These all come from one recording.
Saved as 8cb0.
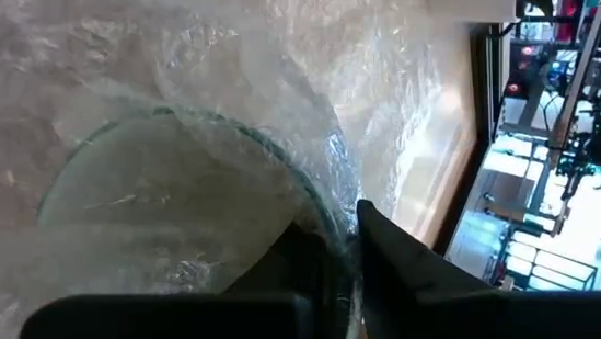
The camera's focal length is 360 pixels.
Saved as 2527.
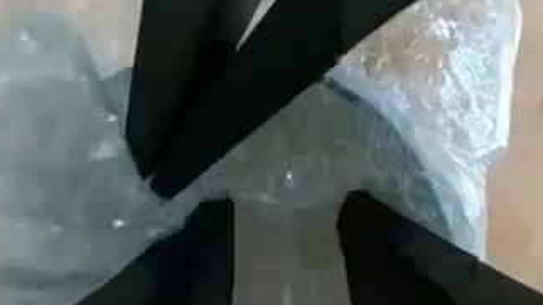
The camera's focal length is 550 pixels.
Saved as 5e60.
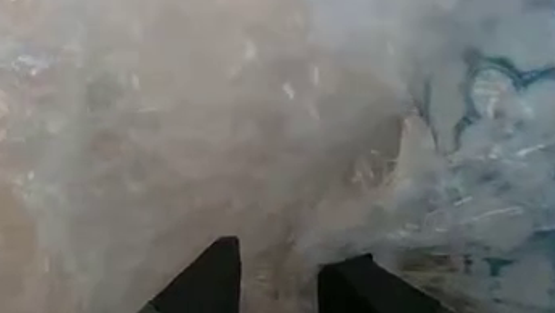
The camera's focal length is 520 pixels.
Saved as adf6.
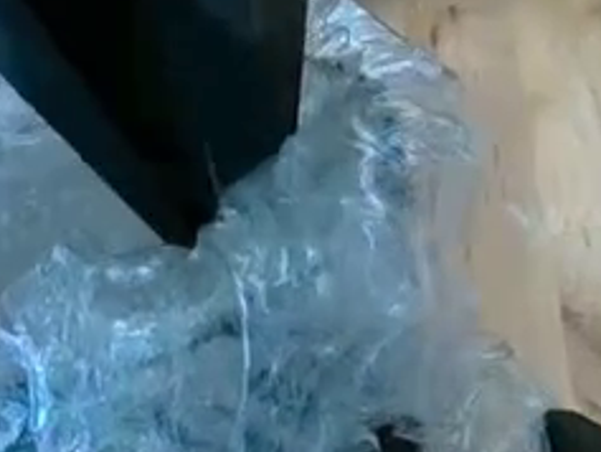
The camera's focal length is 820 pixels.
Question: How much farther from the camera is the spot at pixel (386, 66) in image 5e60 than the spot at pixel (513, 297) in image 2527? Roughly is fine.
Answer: 0.04 m

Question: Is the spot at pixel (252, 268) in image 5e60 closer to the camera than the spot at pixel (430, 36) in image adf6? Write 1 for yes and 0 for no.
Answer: 1

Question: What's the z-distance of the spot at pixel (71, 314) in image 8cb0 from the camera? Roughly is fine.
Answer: 0.04 m

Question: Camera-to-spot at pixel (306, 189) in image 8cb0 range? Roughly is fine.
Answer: 0.09 m

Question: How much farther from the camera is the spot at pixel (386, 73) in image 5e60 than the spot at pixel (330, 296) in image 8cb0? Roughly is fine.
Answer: 0.03 m

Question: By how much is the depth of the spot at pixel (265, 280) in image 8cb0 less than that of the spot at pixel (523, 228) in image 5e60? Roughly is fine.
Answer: 0.03 m

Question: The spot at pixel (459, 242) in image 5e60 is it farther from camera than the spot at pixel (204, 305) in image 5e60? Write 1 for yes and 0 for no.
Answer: 1

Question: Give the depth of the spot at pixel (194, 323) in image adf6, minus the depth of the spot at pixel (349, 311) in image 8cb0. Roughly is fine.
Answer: 0.03 m

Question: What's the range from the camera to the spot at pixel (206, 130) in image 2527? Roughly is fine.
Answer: 0.09 m

